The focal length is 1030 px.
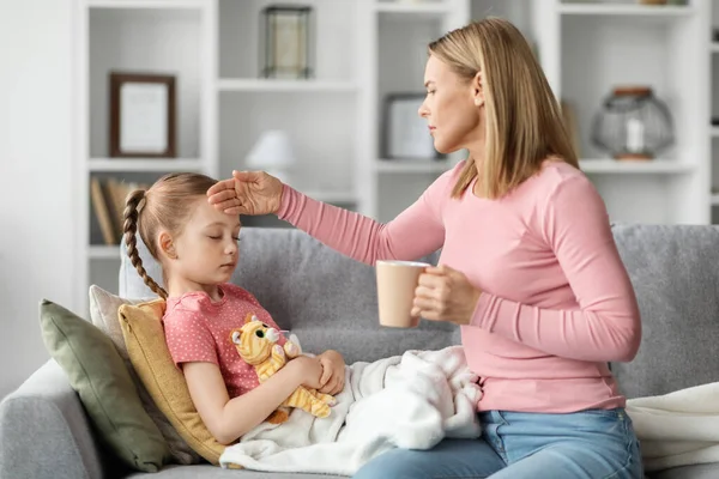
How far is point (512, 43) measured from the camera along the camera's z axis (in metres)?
1.74

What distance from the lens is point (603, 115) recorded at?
4.51 meters

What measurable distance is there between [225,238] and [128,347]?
0.93 feet

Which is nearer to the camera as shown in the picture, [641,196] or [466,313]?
[466,313]

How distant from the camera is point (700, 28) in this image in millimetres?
4301

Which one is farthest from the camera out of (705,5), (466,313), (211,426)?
(705,5)

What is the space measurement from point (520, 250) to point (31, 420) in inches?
35.1

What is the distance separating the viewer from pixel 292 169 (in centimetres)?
442

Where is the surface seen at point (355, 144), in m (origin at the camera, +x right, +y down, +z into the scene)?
(-0.02, -0.41, 4.42)

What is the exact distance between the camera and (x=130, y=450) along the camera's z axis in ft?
6.27

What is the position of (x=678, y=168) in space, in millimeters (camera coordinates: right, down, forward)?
(1335, -298, 4324)

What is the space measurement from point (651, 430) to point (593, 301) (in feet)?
1.68

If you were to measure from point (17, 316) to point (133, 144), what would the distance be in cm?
82

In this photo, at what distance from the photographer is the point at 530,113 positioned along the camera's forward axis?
1.73 m

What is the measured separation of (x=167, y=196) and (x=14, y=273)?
2243mm

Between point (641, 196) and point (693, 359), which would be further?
point (641, 196)

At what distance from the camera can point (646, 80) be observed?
4.62 meters

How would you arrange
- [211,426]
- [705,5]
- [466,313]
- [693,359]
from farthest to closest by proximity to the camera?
[705,5] → [693,359] → [211,426] → [466,313]

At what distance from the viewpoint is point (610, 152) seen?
14.8 ft

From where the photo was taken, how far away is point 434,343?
94.3 inches

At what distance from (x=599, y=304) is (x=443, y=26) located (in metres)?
2.88

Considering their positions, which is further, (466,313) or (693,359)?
(693,359)

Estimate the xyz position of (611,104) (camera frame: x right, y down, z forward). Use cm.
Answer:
(109, -58, 446)
